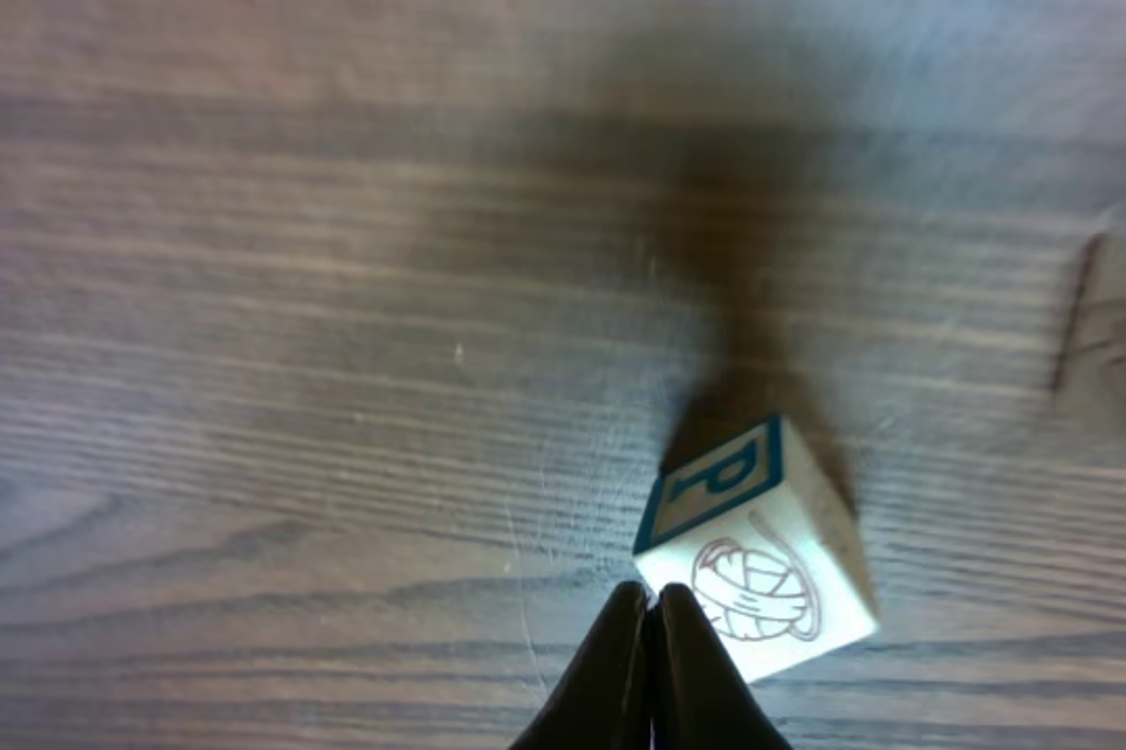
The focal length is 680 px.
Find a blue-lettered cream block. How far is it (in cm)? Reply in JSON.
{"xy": [749, 532], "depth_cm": 10.6}
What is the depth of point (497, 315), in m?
0.132
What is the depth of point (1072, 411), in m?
0.120
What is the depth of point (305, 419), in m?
0.147
